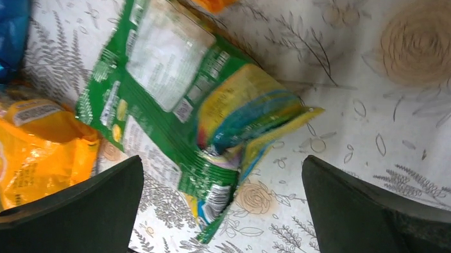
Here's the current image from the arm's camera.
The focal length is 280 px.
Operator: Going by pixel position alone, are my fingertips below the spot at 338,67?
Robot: Yes
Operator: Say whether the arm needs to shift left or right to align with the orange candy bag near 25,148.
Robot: Left
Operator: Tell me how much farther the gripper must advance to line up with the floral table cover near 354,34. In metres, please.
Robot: Approx. 0.052 m
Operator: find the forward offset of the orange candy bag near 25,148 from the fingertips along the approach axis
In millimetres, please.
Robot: Approx. 48 mm
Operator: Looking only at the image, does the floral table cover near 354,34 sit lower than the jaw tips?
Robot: No
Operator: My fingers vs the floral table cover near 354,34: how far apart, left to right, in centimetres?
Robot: 7.1 cm right
